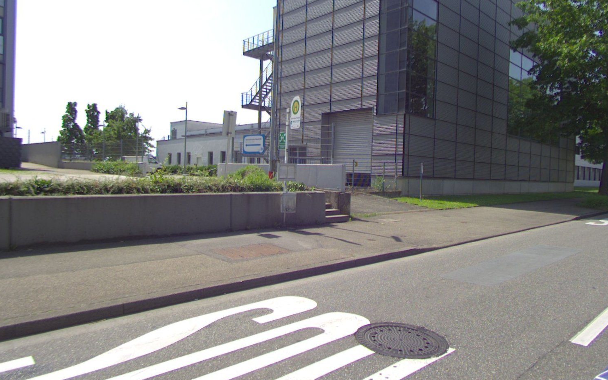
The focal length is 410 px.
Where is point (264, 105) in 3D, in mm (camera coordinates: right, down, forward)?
(-3376, -6986, 34315)

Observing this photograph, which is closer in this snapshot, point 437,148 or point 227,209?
point 227,209

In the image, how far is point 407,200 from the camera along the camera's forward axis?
19.3 m

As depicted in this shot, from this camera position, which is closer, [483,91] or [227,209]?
[227,209]

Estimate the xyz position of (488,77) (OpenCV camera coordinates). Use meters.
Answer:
(12.81, -7.54, 28.79)

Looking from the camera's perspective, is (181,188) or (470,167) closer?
(181,188)

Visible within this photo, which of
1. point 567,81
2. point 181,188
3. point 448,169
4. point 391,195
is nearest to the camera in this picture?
point 181,188

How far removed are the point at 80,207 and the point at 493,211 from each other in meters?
14.8

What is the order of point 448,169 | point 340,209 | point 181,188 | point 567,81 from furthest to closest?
point 567,81 > point 448,169 > point 340,209 > point 181,188

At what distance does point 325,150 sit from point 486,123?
11.6 m

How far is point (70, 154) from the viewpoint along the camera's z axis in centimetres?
2813

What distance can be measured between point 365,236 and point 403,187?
13.3m

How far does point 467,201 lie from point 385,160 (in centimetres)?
479

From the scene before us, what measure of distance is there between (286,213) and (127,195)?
4104mm

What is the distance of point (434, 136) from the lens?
78.8ft

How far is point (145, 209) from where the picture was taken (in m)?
7.75

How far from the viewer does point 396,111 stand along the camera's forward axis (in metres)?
22.2

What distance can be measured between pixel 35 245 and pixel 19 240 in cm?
26

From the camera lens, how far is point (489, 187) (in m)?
29.7

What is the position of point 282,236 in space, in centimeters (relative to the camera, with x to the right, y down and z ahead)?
(-47, 96, 872)

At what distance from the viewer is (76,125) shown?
70294 millimetres

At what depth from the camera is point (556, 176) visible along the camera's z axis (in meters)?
40.3

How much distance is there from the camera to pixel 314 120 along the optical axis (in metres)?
26.7
